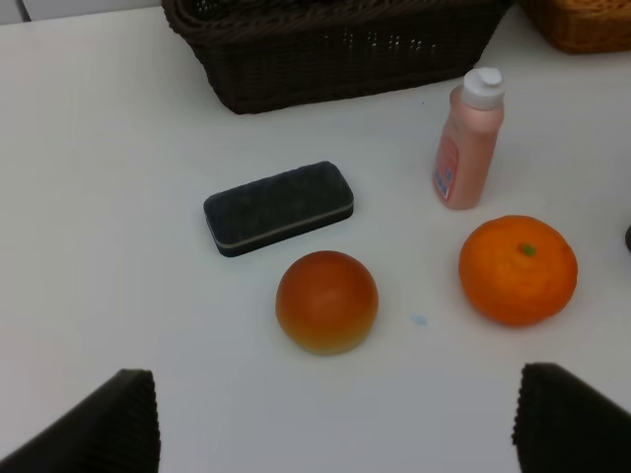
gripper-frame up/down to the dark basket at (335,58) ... Up by 2.2 cm.
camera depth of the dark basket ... 47.2 cm.
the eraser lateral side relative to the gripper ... Left.
